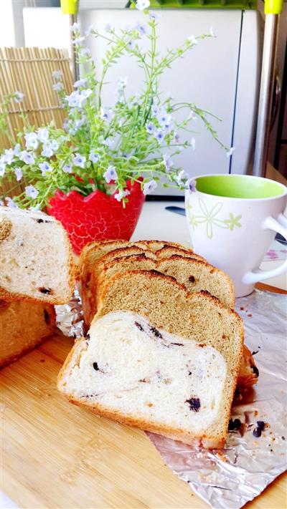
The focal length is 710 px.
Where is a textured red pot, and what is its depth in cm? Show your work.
Location: (97, 215)
Endpoints: (50, 215), (140, 212)
Size in the image = sqrt((140 - 50)^2 + (215 - 212)^2) = 90 px
True size ≈ 9.0 cm
Distance = focal length * true size / size in the image = 710 * 9.0 / 90 = 71.0 cm
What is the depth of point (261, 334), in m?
0.631
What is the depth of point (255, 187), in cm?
69.7
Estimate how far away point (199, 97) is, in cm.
86.7
